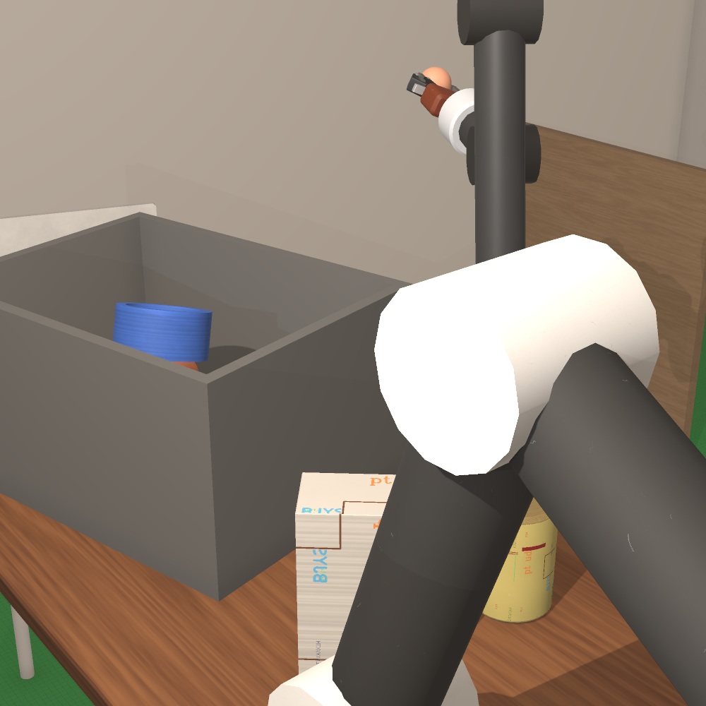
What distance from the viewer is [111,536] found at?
1.17 meters

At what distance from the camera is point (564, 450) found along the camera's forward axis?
524 mm

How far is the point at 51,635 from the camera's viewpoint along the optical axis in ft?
3.47

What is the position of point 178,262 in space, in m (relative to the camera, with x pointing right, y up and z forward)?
(-0.205, 0.107, 1.413)

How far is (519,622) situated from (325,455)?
0.821ft

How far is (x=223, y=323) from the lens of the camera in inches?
55.12

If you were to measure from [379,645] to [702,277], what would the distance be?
2.49m

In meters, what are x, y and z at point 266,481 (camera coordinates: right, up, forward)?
(-0.080, -0.119, 1.110)

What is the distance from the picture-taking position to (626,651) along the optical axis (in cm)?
103.2

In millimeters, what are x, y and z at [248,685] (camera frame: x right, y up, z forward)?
(-86, -274, 991)

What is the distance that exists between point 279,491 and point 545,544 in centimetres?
25.5

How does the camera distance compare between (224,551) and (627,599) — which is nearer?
(627,599)

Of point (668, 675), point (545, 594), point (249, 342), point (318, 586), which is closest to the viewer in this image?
point (668, 675)

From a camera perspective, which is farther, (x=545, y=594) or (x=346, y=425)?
(x=346, y=425)

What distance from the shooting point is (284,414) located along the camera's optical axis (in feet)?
3.63

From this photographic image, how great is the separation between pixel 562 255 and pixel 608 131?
3942 millimetres

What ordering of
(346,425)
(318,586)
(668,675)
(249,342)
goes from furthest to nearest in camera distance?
(249,342), (346,425), (318,586), (668,675)

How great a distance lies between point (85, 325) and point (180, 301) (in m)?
0.11

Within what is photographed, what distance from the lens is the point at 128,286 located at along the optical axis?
1.45 meters

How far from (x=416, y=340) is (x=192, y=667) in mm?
552

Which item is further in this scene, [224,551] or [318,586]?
[224,551]

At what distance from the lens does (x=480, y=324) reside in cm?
52.5

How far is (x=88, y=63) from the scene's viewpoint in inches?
142.87
